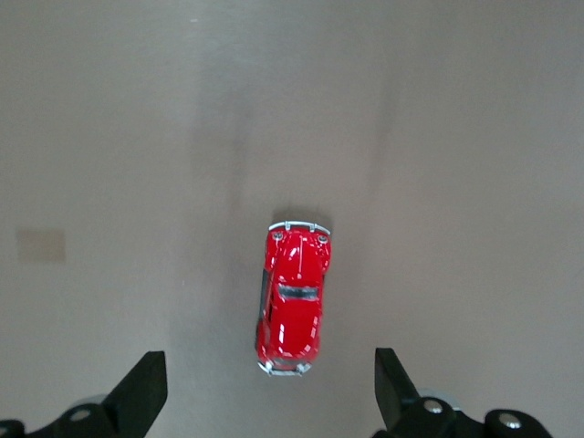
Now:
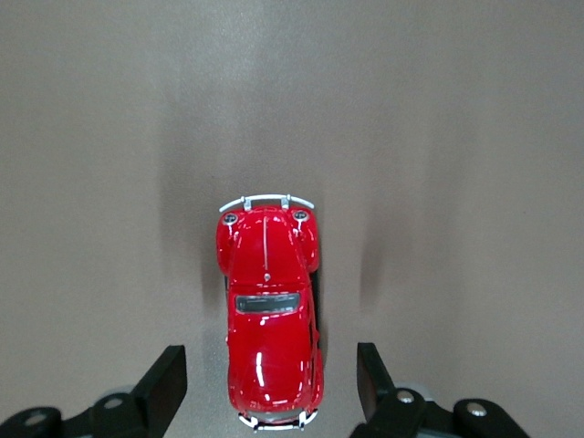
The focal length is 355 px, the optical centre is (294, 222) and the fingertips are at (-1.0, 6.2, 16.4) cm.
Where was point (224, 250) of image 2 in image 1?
[271, 254]
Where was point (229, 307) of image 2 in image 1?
[272, 291]
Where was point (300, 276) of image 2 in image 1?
[318, 277]
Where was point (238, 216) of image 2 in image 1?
[282, 234]
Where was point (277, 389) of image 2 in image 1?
[294, 347]
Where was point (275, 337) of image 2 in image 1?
[298, 315]
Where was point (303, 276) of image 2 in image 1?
[320, 277]
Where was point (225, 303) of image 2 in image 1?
[259, 285]
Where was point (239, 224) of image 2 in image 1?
[283, 240]
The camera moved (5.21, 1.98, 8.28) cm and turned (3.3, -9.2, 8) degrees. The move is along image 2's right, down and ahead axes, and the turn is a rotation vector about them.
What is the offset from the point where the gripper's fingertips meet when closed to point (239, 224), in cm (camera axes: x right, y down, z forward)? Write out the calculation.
Same point in image 1: (283, 240)
Lens distortion: small
Without the rotation = (283, 240) rotated by (-3.3, 9.2, -8) degrees = (344, 258)
Disparity in x = 344 - 239 = 105 px
Pixels from centre = 344 - 294 = 50 px
Depth = (focal length * move right - pixels from centre * move ahead) / disparity = (355 * 5.21 - 50 * 8.28) / 105 = (1849.55 - 414) / 105 = 1435.55 / 105 = 13.7 cm
Right of the camera = (x - centre x) * depth / focal length = (239 - 294) * 13.7 / 355 = -2.1 cm
Down from the camera = (y - centre y) * depth / focal length = (224 - 222) * 13.7 / 355 = 0.1 cm
Offset = (right, down, depth) - fingertips = (-2.1, 0.1, 13.7) - (-1.0, 6.2, 16.4) = (-1.1, -6.1, -2.7) cm
Between the fingers? no
